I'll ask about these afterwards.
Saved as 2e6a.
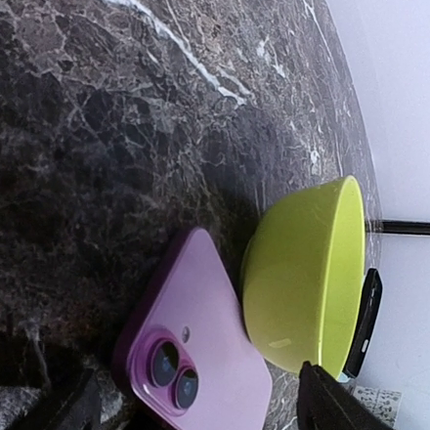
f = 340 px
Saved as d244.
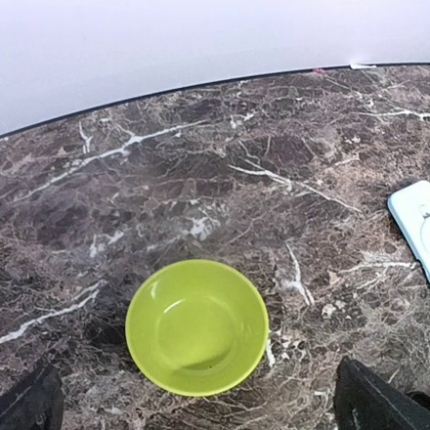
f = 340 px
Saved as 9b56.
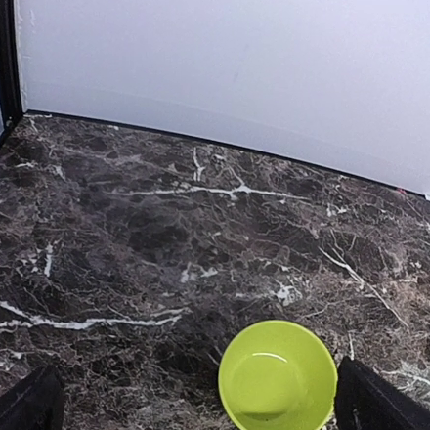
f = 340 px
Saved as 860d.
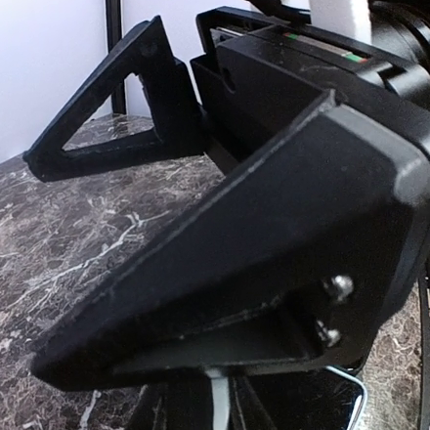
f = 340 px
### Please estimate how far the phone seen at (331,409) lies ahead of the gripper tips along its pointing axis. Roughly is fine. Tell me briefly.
5 cm along the approach axis.

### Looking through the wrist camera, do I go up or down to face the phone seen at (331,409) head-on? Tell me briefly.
Down, in the image.

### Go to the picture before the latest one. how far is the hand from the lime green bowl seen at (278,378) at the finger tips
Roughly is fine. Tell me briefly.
Approximately 24 cm.

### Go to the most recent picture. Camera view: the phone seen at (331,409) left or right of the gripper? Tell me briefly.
Right, as far as I can tell.

